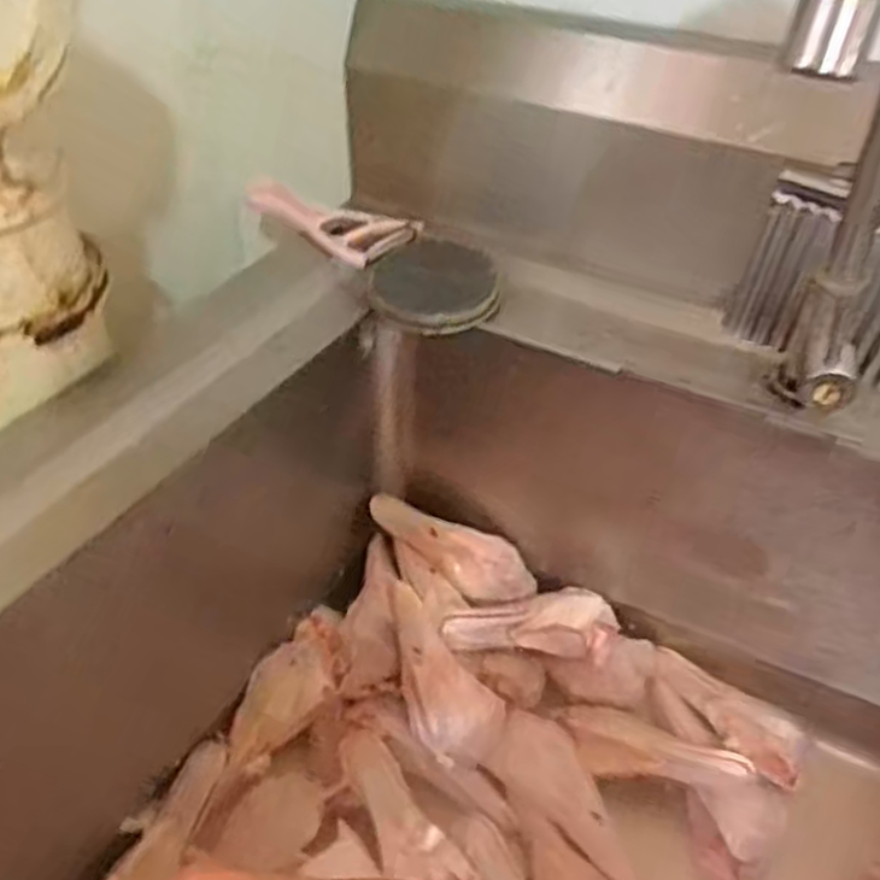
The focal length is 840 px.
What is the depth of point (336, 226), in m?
0.56
